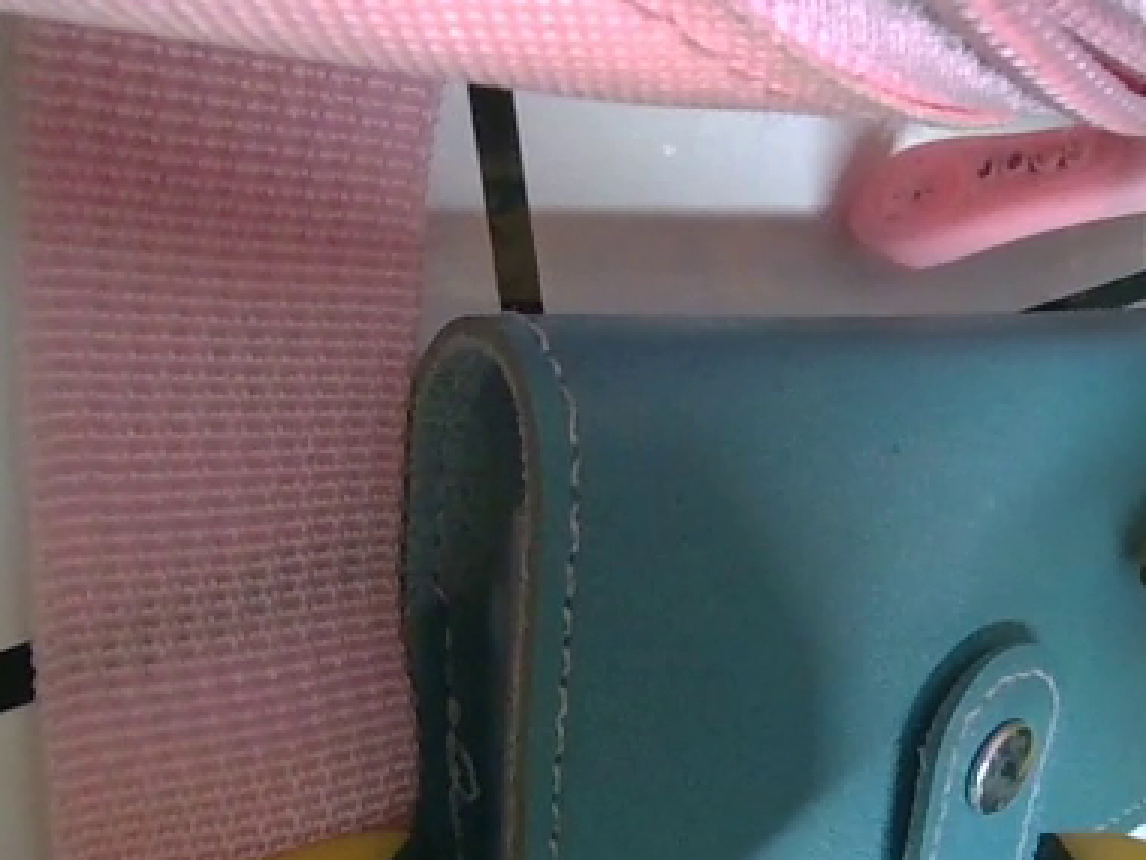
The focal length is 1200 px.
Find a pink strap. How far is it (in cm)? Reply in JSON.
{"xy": [224, 203], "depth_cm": 7.8}
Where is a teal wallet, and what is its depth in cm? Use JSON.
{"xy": [788, 629], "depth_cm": 9.4}
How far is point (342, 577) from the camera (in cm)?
8.7
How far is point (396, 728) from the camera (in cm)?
9.2
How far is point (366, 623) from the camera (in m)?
0.089
